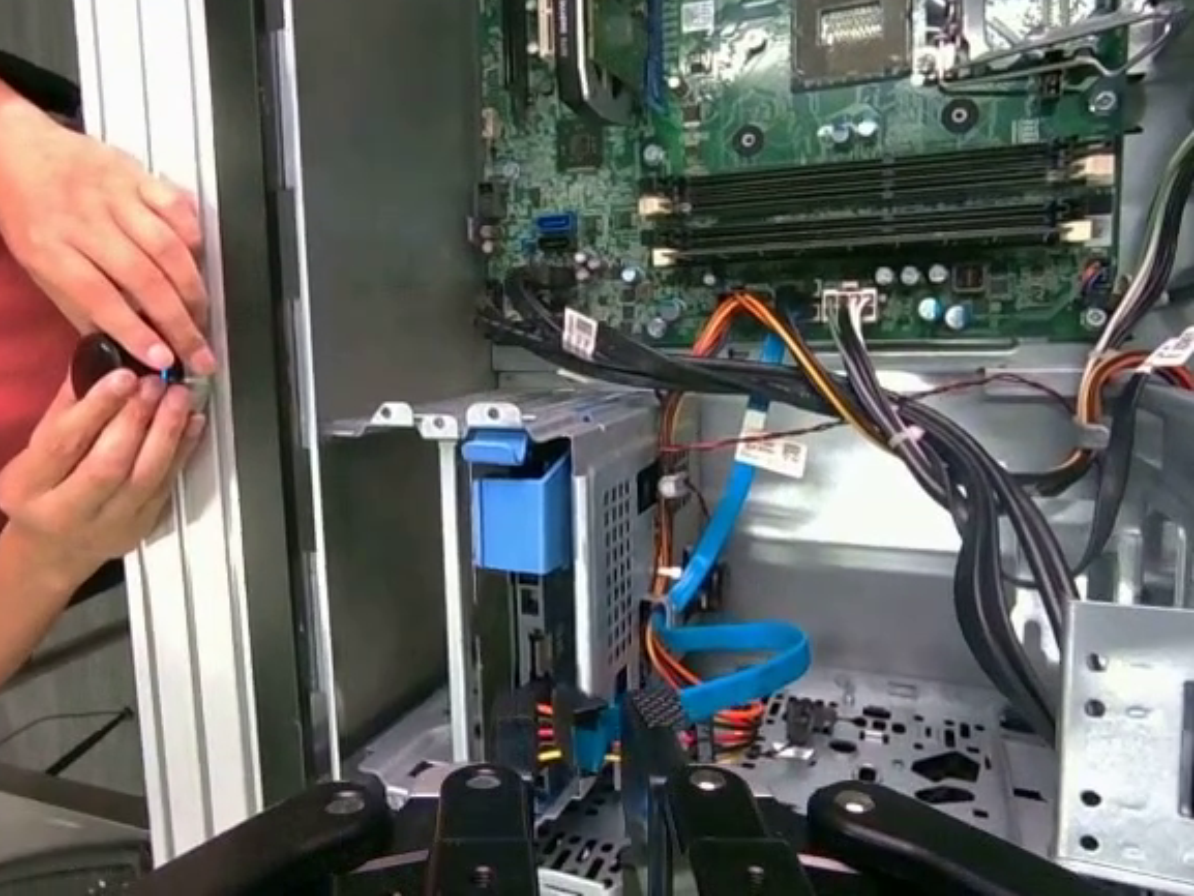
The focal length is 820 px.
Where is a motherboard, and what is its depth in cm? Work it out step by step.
Position in the image: (801, 104)
Opposite edges: (483, 124), (1126, 124)
Apparent size = 1126 - 483 = 643 px
Real size ≈ 24.4 cm
Depth = focal length × real size / apparent size = 820 × 24.4 / 643 = 31.1 cm
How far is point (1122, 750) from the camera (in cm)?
16.9
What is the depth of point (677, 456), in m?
0.31
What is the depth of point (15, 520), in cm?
46.6
